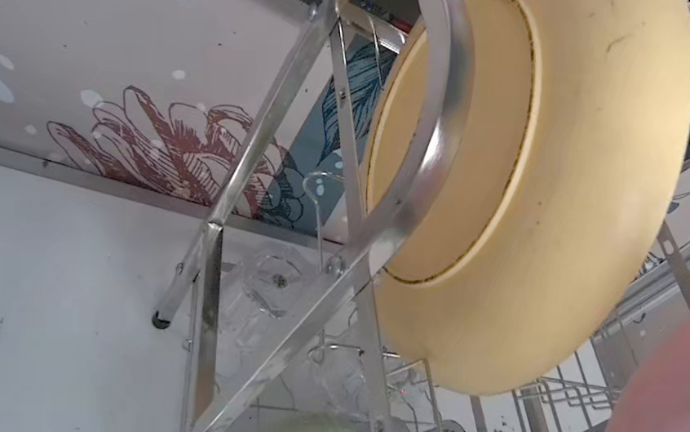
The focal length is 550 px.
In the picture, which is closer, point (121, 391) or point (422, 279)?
point (422, 279)

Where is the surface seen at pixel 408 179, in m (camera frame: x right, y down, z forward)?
(0.023, -0.011, 0.188)

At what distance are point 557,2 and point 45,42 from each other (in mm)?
466

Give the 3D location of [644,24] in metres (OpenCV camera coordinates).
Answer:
(0.094, -0.055, 0.166)

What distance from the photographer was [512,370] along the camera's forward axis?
19.0 centimetres

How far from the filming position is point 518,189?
7.19 inches

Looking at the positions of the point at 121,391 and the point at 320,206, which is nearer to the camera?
the point at 121,391

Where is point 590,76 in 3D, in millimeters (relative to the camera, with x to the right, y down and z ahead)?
(78, -41, 169)

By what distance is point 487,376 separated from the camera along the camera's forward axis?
0.198 m

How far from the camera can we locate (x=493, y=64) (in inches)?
8.31

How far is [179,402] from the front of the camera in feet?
1.615

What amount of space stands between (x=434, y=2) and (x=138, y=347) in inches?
16.23

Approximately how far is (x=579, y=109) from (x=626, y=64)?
18mm

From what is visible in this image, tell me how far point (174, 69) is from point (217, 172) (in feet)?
0.405

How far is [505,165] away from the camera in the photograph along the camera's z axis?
190 millimetres

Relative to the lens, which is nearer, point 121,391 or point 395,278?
point 395,278

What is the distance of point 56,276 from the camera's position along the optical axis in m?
0.507

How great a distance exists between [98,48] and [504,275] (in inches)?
18.14

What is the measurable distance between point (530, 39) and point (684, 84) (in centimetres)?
5.6

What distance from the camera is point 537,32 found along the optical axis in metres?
0.193

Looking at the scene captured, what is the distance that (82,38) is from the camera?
1.699 feet

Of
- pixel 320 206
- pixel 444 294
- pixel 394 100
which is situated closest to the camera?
pixel 444 294

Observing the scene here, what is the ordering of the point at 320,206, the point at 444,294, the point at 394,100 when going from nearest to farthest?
1. the point at 444,294
2. the point at 394,100
3. the point at 320,206
